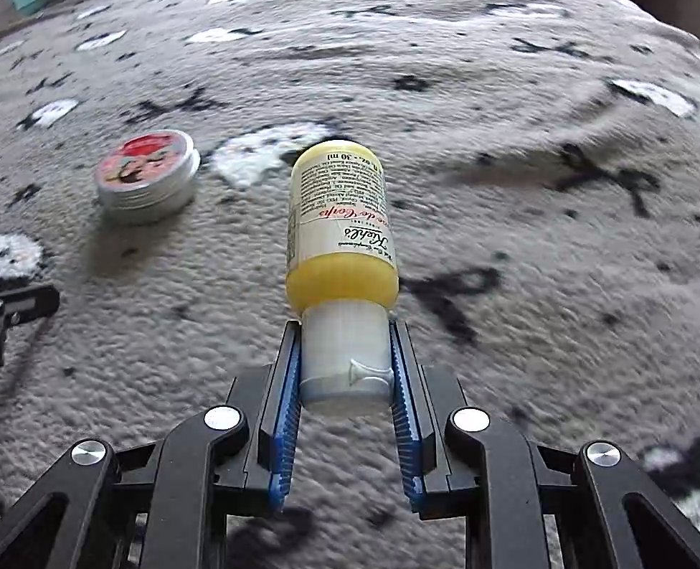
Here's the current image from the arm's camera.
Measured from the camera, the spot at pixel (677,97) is 0.304 meters away.
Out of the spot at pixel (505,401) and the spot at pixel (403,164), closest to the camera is the spot at pixel (505,401).
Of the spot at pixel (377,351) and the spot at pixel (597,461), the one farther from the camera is the spot at pixel (377,351).
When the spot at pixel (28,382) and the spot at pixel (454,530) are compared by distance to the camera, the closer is the spot at pixel (454,530).
